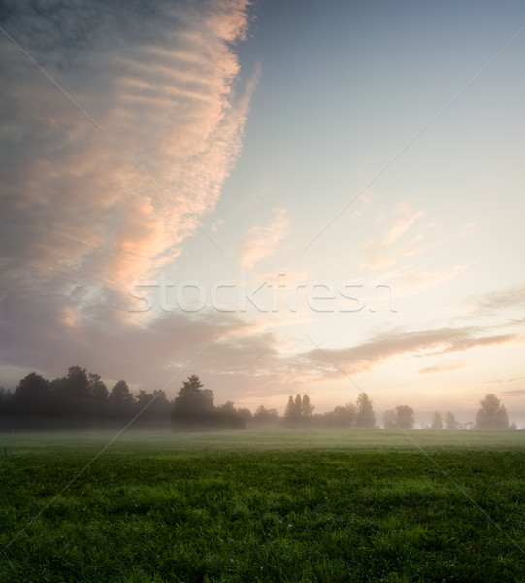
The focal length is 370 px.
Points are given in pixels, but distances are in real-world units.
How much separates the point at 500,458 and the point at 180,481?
2073 cm

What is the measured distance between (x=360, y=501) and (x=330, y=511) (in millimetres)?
1508

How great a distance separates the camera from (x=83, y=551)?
879 cm

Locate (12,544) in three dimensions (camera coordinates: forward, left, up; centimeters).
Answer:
(937, 636, -643)

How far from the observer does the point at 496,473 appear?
17.1 m

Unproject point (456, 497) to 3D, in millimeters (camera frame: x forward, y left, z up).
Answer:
(12250, -6452, -6855)

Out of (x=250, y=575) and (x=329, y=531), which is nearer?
(x=250, y=575)

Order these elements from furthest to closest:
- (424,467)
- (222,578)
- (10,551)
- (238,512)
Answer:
(424,467), (238,512), (10,551), (222,578)

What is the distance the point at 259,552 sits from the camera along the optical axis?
8227 millimetres

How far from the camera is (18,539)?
9656mm

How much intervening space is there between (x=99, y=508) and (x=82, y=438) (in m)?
68.8

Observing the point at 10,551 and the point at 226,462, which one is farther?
the point at 226,462

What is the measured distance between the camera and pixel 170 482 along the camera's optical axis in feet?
51.8

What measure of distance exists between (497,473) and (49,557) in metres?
18.1

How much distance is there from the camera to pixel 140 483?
15.8m

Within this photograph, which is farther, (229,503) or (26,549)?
(229,503)

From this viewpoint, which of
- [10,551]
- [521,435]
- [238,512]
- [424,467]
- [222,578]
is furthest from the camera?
[521,435]

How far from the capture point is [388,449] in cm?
3297

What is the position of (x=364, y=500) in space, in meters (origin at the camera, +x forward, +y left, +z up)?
(12.06, -3.34, -6.85)

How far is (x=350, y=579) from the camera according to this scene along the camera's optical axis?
7172 millimetres

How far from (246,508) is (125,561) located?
4010 millimetres

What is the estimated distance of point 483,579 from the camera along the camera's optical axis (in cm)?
716

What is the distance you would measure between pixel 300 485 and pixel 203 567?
300 inches
